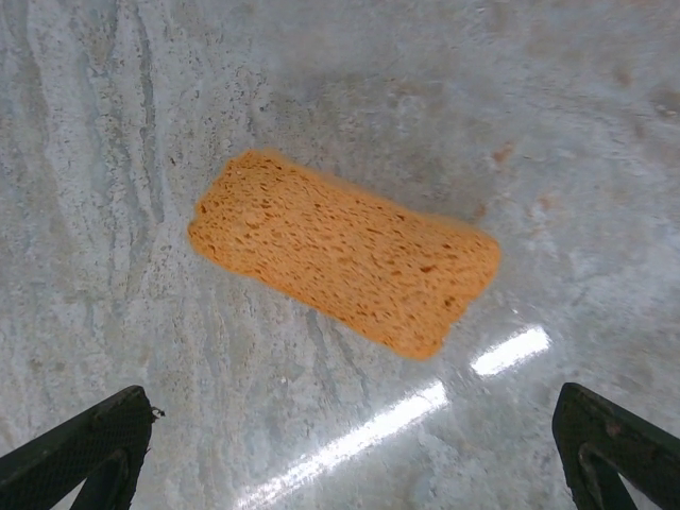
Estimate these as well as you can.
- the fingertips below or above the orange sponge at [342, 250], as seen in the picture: below
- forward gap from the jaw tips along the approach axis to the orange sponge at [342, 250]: 7 centimeters
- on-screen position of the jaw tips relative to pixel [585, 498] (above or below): above
